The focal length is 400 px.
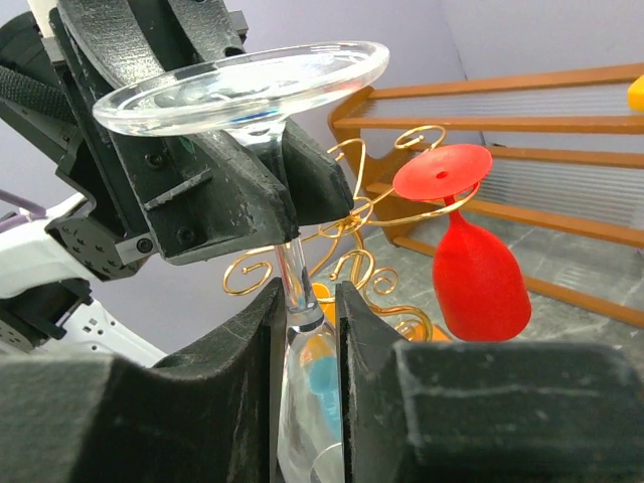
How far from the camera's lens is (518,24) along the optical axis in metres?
0.676

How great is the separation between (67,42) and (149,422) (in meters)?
0.147

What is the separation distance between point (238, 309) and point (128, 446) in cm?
84.5

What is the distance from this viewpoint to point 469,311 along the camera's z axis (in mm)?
348

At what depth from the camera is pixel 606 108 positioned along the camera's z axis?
0.365 m

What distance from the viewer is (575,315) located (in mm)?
532

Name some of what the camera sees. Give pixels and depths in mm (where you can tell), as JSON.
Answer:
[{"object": "bowl", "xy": [307, 403], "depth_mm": 134}, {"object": "red glass", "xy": [478, 272]}]

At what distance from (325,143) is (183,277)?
386 mm

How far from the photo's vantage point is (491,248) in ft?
1.093

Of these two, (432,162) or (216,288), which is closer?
(432,162)

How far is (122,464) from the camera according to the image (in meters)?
0.038

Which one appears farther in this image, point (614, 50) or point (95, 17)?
point (614, 50)

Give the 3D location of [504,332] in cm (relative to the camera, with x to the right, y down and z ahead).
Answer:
(15.6, 8.3, 35.0)

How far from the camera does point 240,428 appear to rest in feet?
0.243

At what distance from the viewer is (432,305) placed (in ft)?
2.157

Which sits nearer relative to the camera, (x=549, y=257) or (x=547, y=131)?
(x=547, y=131)

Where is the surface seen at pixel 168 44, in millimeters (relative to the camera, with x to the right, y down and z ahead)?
(-60, -72, 146)

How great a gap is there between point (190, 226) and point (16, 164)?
2.124ft
